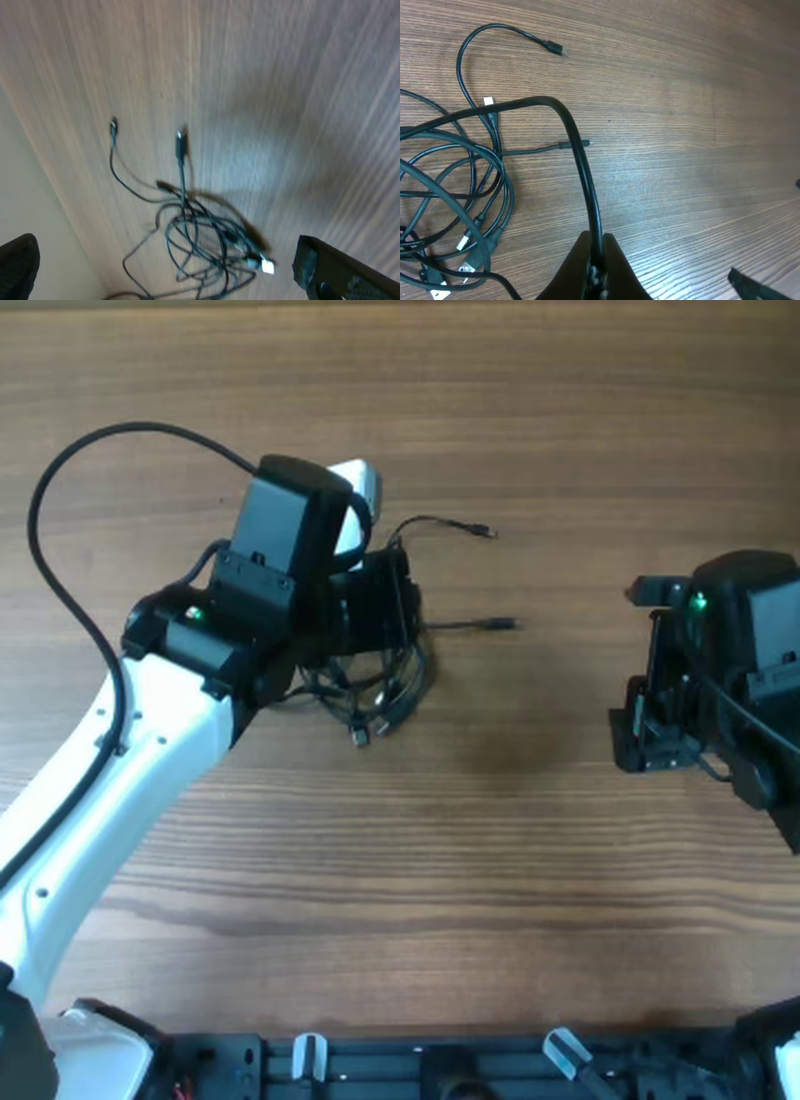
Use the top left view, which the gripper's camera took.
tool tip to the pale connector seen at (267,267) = 27 cm
